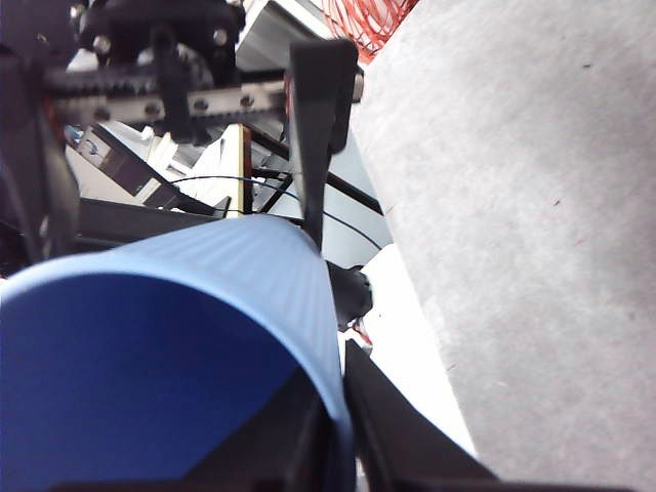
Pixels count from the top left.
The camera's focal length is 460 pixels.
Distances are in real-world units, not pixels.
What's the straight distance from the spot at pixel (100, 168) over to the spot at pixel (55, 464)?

27.5 inches

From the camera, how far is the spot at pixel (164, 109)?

8.1 inches

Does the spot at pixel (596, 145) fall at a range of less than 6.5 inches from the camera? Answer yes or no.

No

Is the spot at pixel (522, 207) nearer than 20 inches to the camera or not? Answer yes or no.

Yes

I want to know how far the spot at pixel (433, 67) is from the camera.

23.9 inches

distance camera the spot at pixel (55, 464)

4.5 inches

